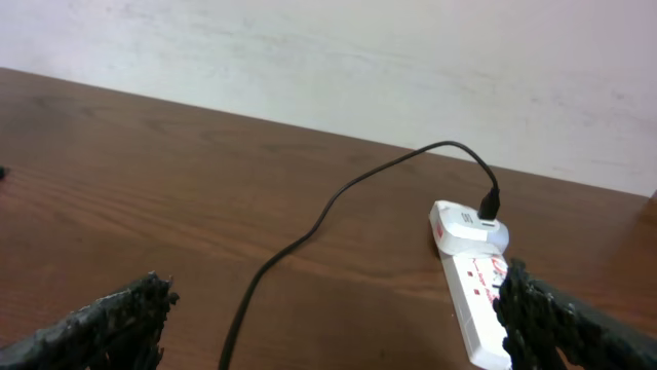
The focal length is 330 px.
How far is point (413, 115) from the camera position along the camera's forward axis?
0.59m

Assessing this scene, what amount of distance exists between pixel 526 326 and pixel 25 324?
31.6 centimetres

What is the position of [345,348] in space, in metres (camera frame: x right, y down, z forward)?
(0.015, 0.127, 0.255)

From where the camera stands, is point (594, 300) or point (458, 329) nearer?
point (458, 329)

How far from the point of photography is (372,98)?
1.910 feet

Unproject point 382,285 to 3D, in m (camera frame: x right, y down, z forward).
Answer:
(0.054, 0.096, 0.315)

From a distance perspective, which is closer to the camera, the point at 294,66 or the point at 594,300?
the point at 594,300

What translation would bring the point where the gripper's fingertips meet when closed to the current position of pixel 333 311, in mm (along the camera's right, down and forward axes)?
(7, 74, 187)

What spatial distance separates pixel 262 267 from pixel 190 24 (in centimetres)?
45.1

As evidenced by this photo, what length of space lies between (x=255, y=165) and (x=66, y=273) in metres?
0.25

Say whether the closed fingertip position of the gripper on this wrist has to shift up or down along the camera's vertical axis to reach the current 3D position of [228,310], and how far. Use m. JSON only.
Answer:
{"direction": "down", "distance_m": 0.069}

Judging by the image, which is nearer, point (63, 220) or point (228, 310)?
point (228, 310)

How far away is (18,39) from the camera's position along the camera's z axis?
597 millimetres

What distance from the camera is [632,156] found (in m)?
0.58

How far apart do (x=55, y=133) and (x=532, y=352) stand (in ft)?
1.96

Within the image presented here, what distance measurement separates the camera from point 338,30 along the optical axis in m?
0.53

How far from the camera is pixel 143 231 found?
1.094 feet

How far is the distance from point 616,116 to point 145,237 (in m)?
0.72

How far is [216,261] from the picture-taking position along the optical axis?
0.31 metres

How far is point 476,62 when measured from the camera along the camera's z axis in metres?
0.54

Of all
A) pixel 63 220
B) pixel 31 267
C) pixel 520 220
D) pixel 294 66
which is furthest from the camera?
pixel 294 66

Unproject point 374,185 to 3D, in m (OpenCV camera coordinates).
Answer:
(0.068, 0.003, 0.469)

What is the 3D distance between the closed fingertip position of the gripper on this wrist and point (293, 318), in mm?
195

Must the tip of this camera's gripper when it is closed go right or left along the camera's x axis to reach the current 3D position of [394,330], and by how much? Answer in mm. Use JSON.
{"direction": "right", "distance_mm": 58}

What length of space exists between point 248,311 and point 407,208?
0.24 m

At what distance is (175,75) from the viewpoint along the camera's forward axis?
599 mm

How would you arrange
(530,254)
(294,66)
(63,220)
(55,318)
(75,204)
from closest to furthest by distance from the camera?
1. (55,318)
2. (63,220)
3. (75,204)
4. (530,254)
5. (294,66)
